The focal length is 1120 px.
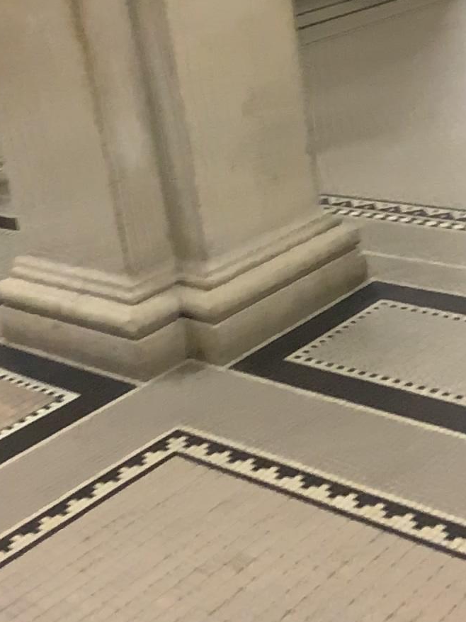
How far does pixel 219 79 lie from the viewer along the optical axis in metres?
3.30

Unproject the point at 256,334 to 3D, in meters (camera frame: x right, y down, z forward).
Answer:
(0.07, 0.07, 3.46)

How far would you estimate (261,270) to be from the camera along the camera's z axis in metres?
3.45

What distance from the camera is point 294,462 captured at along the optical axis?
9.09ft

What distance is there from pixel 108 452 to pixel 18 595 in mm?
583

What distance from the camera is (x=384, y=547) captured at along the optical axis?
239 cm

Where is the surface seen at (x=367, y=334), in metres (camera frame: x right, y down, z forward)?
(0.41, 0.07, 3.38)

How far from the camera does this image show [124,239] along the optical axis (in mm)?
3397

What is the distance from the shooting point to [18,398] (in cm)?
338

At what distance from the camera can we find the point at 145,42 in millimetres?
3156

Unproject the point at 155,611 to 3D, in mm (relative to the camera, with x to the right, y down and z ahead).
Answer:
(-151, 593, 2323)

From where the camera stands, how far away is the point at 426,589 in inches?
87.9

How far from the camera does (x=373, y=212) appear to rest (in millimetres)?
4394
